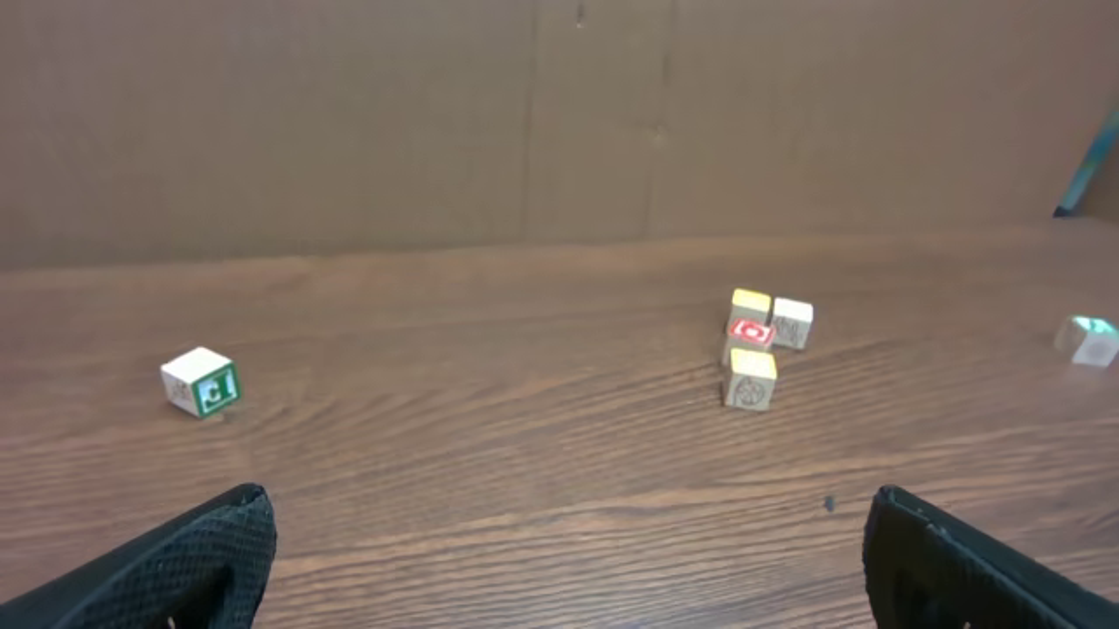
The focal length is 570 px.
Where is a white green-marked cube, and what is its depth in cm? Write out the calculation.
Location: (200, 374)
Edges: (168, 399), (235, 365)
Size in pixels = sqrt((235 - 168)**2 + (399 - 365)**2) = 75 px
Real size ~ 4.5 cm
Depth = focal length * real size / size in pixels = 570 * 4.5 / 75 = 34.2 cm
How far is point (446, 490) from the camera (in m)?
0.318
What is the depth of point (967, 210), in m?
0.780
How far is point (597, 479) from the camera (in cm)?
33.4
